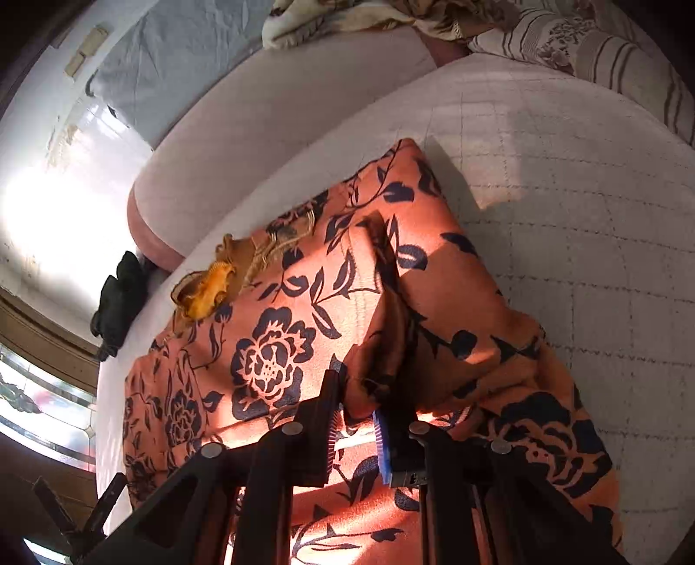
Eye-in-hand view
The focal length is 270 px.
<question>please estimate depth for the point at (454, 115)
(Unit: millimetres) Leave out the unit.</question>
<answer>225</answer>
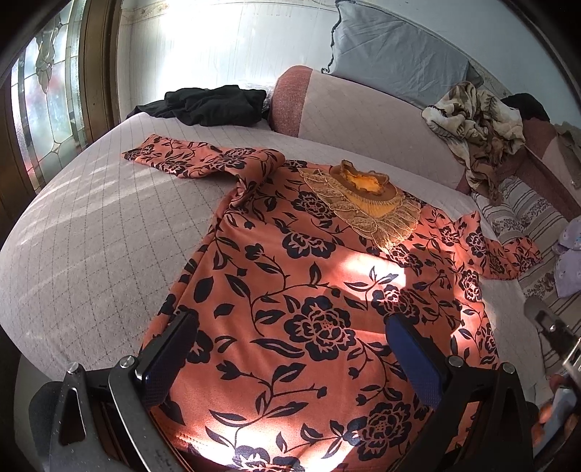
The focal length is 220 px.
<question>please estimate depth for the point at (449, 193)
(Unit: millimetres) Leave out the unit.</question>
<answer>590</answer>
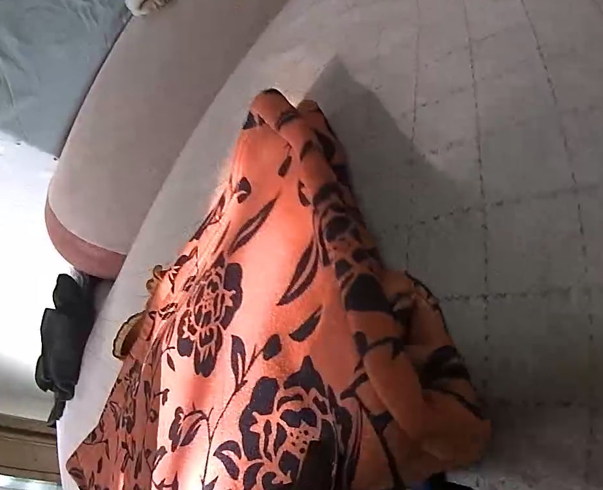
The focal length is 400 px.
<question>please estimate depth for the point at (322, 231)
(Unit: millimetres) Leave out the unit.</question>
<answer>149</answer>
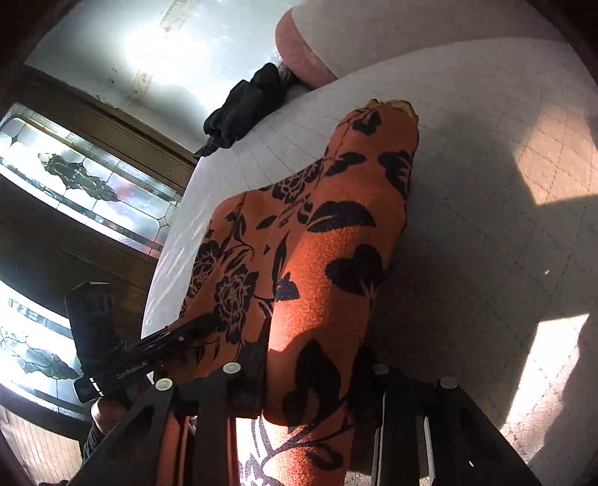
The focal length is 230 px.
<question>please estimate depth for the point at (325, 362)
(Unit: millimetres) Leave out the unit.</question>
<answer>79</answer>
